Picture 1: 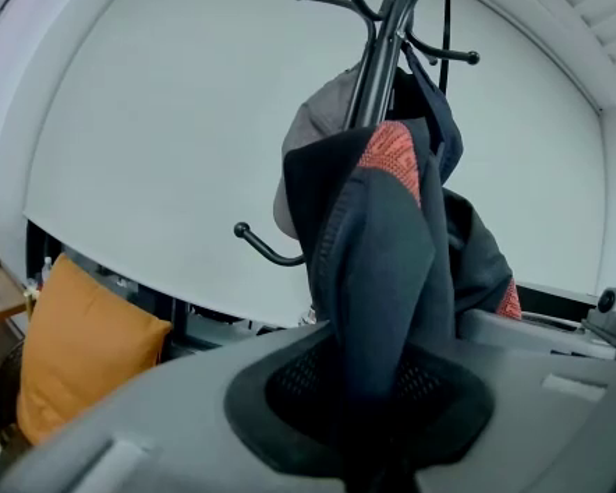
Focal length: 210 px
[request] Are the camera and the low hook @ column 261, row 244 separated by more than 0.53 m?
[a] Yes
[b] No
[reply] b
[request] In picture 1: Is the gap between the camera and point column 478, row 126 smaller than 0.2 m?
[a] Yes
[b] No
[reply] b
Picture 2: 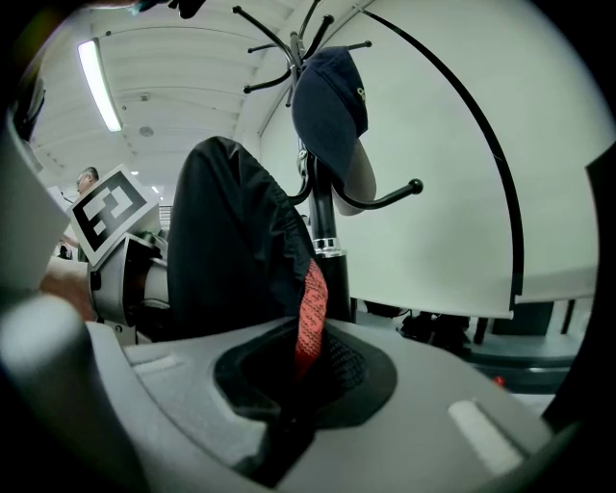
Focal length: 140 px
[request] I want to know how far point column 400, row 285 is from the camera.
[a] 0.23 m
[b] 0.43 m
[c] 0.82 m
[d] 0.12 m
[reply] b
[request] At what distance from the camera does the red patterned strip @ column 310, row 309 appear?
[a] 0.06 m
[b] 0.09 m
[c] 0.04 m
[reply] b
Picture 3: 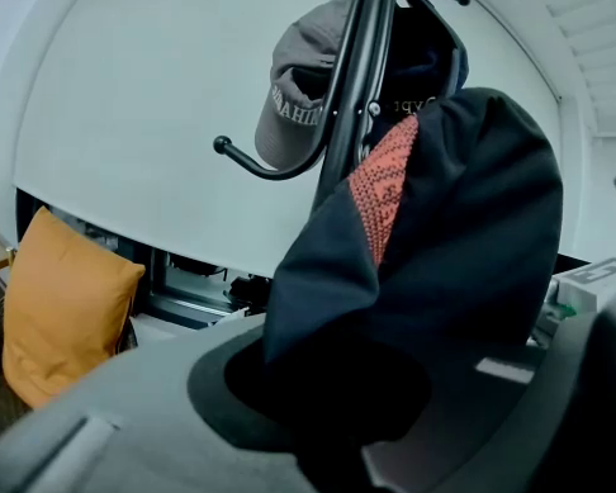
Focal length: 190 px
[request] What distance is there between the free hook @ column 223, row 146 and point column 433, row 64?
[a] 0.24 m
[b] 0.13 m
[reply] a
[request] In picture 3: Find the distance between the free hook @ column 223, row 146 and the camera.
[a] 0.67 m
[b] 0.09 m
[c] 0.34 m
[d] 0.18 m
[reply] d
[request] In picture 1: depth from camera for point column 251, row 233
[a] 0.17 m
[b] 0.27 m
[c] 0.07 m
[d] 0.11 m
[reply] b
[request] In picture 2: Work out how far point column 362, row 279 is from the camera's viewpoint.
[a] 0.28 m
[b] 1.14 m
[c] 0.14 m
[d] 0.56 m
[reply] d
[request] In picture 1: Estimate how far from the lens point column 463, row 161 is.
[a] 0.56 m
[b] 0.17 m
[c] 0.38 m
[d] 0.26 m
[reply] a
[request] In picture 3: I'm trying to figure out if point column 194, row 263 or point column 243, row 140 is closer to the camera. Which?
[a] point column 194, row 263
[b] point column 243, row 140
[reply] b
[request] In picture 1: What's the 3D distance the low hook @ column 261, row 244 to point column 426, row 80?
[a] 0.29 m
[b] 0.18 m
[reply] a
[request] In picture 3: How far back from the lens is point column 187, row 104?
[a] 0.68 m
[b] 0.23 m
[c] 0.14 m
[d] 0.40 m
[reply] d
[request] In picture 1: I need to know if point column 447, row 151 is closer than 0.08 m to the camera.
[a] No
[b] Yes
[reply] a
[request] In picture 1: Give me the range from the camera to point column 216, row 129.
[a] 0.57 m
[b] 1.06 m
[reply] a
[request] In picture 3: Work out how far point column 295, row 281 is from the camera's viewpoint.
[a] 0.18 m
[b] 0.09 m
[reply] b
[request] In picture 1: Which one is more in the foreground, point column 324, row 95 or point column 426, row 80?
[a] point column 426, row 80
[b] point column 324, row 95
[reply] a
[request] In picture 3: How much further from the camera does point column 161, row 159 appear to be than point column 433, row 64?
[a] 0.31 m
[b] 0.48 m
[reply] a
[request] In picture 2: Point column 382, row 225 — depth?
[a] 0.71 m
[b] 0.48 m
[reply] b
